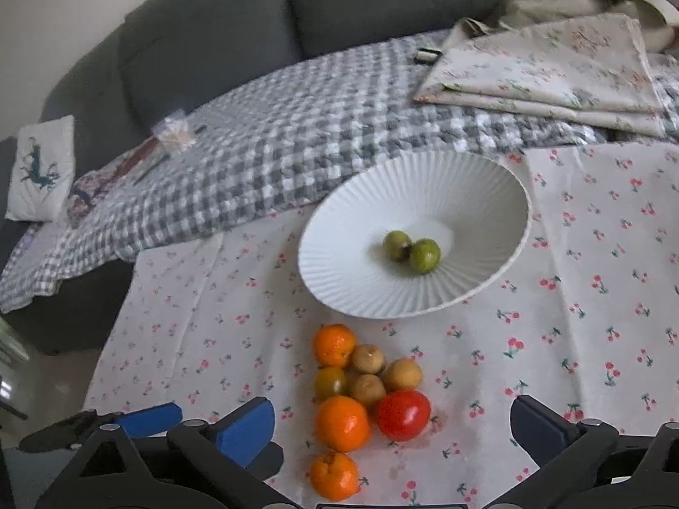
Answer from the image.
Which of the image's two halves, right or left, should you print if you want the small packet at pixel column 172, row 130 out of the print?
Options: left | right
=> right
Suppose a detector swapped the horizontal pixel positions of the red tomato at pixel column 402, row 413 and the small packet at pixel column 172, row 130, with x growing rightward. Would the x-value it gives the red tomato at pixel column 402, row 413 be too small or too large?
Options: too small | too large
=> too small
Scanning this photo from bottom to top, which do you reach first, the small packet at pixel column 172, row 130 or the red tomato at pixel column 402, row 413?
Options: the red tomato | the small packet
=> the red tomato
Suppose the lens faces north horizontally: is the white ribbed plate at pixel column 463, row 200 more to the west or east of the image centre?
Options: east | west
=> east
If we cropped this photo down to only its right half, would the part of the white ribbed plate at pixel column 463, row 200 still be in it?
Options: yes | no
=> yes
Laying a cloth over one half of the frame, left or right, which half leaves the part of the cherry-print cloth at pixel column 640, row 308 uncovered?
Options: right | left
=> left
